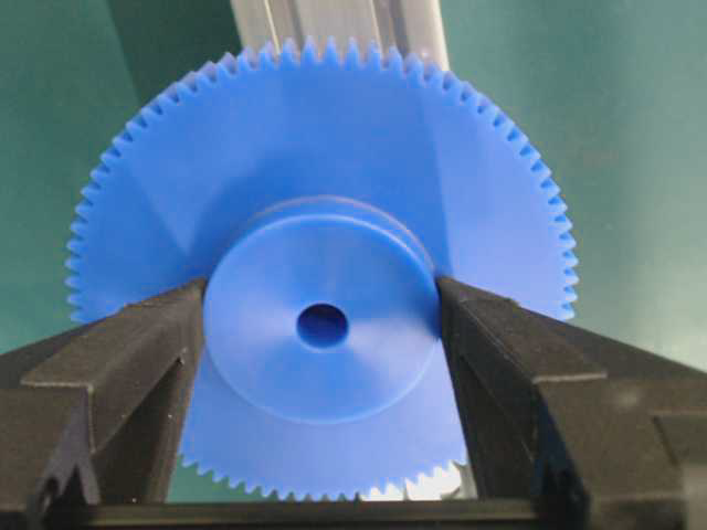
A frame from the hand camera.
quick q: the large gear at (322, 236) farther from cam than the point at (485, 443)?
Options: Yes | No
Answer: Yes
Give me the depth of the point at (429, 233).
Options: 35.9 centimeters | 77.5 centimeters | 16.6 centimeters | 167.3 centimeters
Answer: 16.6 centimeters
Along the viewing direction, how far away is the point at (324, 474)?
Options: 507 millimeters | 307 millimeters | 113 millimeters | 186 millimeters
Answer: 186 millimeters
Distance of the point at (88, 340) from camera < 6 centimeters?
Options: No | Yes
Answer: No
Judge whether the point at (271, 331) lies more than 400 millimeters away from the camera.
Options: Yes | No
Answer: No
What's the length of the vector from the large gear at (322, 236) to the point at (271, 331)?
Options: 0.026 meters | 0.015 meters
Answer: 0.026 meters
